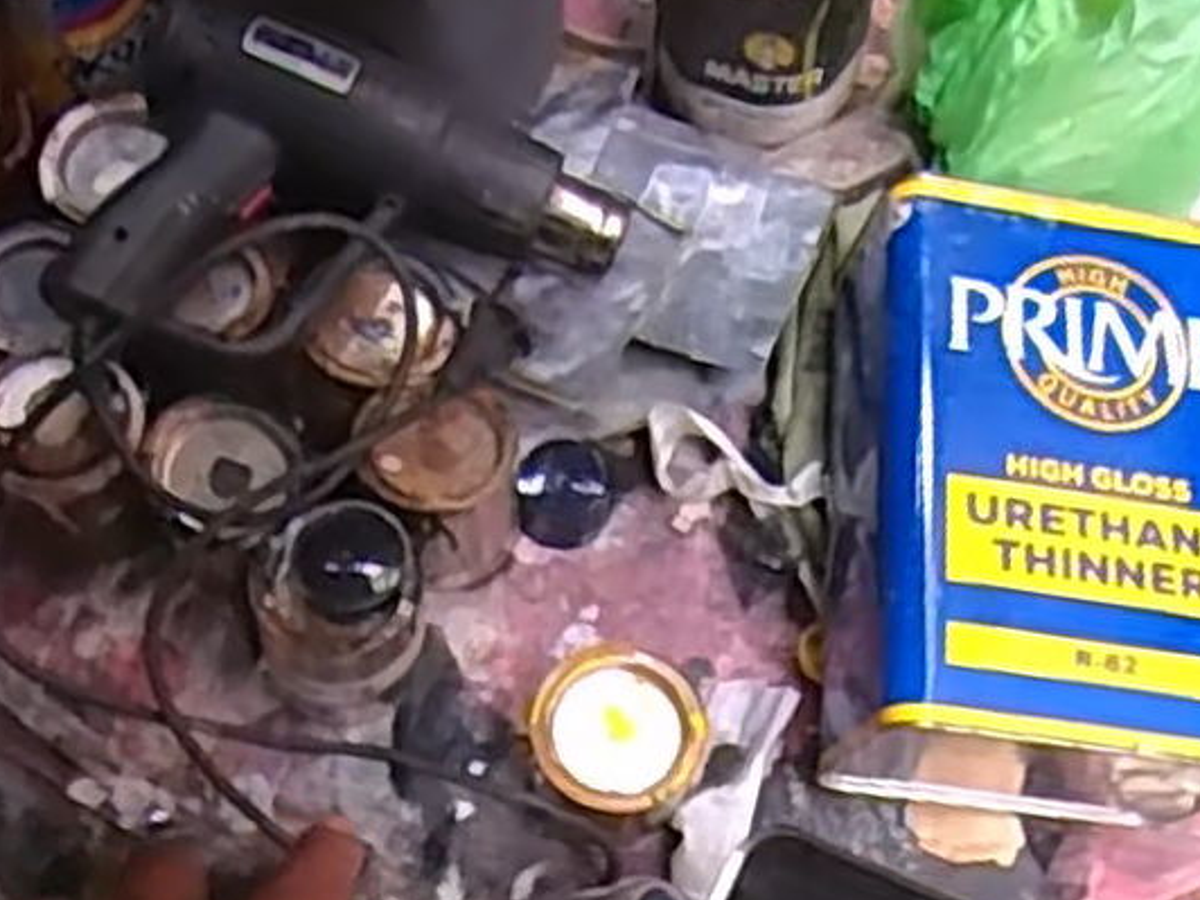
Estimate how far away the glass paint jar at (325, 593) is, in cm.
69.8
